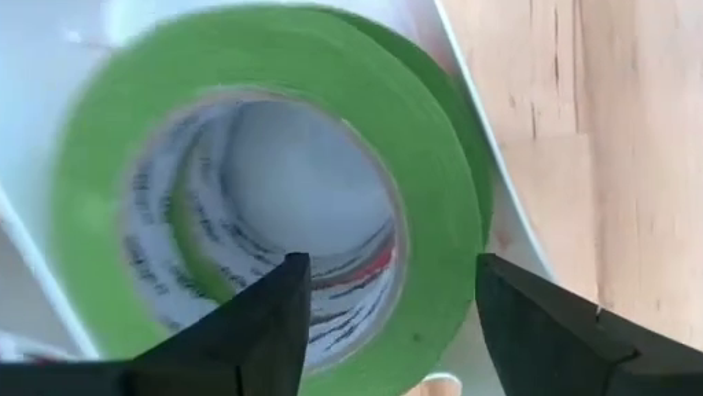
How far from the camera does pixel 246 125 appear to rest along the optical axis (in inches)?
7.03

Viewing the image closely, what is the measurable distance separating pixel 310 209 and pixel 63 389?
0.489 ft

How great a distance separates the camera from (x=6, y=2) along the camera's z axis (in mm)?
140

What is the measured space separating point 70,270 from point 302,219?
0.08 metres

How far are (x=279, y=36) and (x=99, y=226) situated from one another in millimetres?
71

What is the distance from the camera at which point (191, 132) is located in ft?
0.44

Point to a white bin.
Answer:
(507, 193)

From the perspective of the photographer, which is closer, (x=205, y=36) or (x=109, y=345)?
(x=205, y=36)

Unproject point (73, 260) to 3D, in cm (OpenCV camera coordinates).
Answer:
(-7.7, 1.7, 12.3)

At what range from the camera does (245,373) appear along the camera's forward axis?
0.06m

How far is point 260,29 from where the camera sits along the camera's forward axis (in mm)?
105

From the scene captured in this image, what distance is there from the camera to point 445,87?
0.11 m

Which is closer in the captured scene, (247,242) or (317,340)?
(317,340)

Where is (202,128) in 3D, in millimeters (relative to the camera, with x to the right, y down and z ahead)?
(-48, -22, 144)

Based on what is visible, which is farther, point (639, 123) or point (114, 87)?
point (639, 123)

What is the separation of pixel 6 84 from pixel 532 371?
0.16 metres

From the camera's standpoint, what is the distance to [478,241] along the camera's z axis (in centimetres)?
11.1

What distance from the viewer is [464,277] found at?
0.371ft
